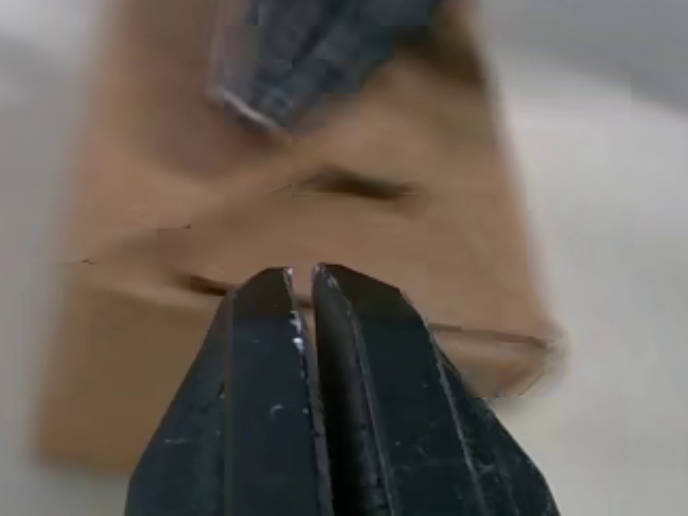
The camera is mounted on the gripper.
The point at (269, 421) to the box at pixel (161, 252), how far? Answer: 4.4 cm
The point at (261, 314) to the point at (252, 102), how far? Answer: 5.2 cm
The point at (244, 240) to the point at (305, 506), how far? Answer: 5.7 cm
The point at (206, 227) to the point at (242, 233), how far? Answer: 0.5 cm
So how far away from us is the box at pixel (161, 252) in this picture? Answer: 10.4 cm
Tell me the distance from the viewpoint to the point at (269, 421). Answer: 6.6 cm
Of the point at (261, 314) and the point at (206, 227), which lies nearer to the camera? Answer: the point at (261, 314)
